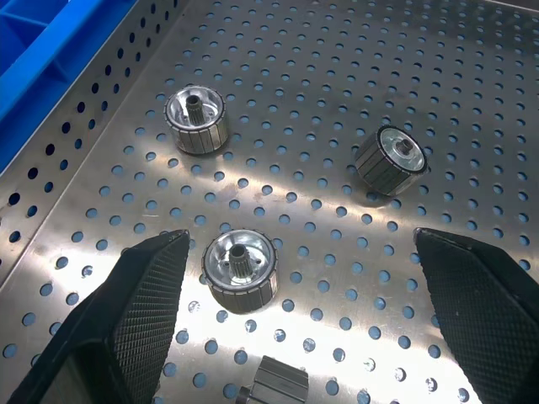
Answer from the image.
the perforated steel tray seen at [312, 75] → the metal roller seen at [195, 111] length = 10.9cm
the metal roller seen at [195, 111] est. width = 3.5cm
